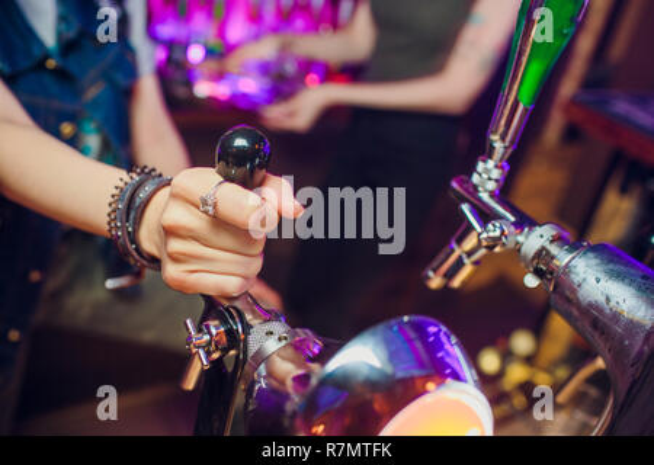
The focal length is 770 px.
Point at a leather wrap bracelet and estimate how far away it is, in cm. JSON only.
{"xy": [132, 214], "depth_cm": 48.6}
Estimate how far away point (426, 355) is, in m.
0.382
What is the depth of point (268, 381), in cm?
40.1
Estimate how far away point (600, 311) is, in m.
0.439
